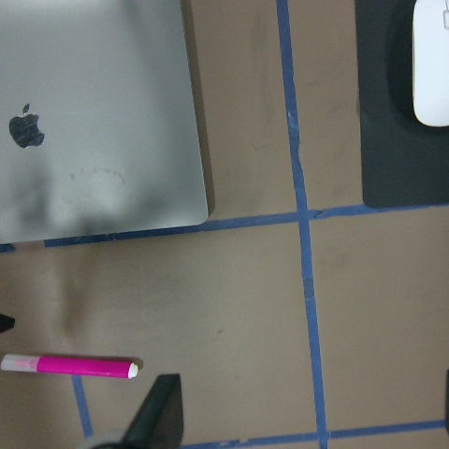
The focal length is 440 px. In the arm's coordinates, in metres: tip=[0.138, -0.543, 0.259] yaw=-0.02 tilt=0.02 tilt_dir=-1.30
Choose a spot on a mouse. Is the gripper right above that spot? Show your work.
Mouse: at (446, 25)
Spot straight below the gripper: (290, 249)
Offset right in the picture ~ 0.133 m
Offset up in the picture ~ 0.193 m
Picture right, in the arm's axes = (cos(yaw), sin(yaw)) = (cos(-0.02), sin(-0.02)) = (1.000, -0.020)
Picture up, in the arm's axes = (-sin(yaw), cos(yaw)) = (0.020, 1.000)
Move = offset right * picture right + offset up * picture up = 0.133 * (1.000, -0.020) + 0.193 * (0.020, 1.000) = (0.137, 0.190) m
Goal = tip + move = (0.138, -0.543) + (0.137, 0.190) = (0.275, -0.353) m
Length of the move = sqrt(0.137**2 + 0.190**2) = 0.234 m
Lined up (within 0.02 m)? 0.234 >= 0.02, so no
